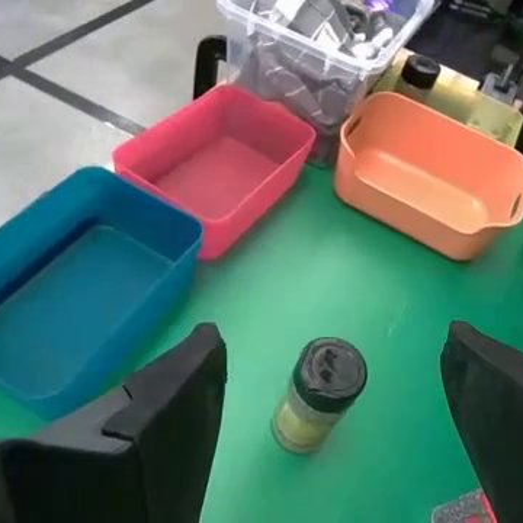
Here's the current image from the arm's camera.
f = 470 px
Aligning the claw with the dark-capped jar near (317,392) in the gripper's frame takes 0.7 cm right and 11.5 cm down.
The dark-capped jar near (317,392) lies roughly 18.6 cm from the fingertips.
